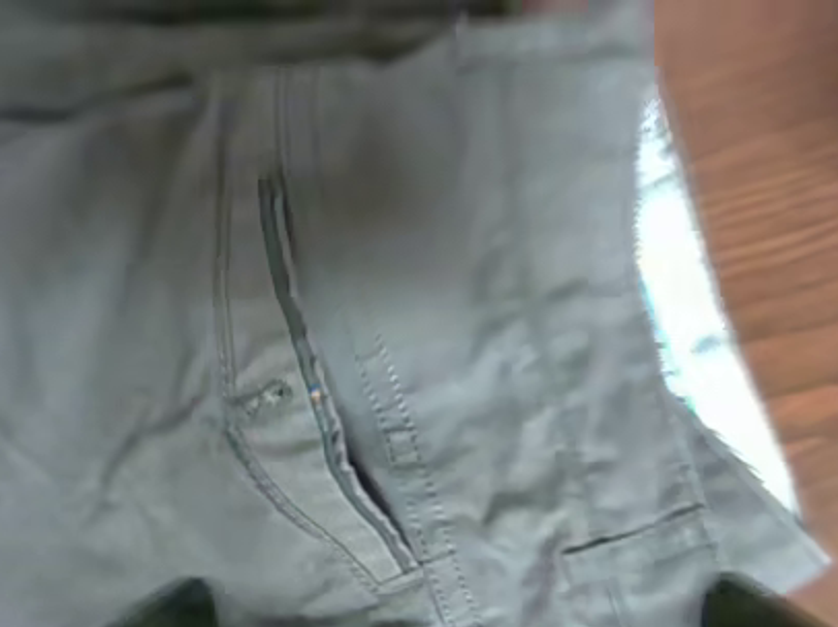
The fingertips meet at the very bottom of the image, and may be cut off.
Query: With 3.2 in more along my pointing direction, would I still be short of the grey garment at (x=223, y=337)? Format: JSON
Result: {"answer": true}
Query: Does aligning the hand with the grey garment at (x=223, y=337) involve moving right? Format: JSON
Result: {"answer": false}
